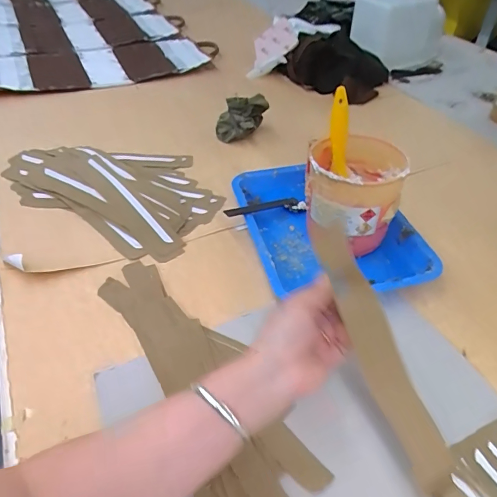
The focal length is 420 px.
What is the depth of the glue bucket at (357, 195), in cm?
56.8
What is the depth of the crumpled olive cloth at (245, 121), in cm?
79.0
